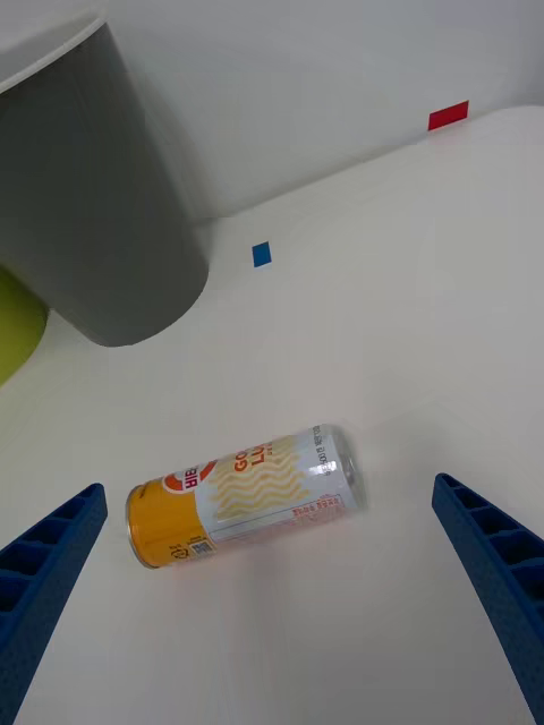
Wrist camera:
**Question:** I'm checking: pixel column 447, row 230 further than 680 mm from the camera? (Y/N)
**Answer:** N.

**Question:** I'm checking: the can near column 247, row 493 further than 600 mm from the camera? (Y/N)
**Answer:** N.

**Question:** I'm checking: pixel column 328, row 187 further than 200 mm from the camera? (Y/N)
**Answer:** Y.

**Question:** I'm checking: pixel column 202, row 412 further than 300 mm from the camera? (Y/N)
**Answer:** Y.

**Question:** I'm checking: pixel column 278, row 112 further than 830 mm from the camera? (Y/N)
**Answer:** N.

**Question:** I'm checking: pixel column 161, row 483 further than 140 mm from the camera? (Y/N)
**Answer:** Y.

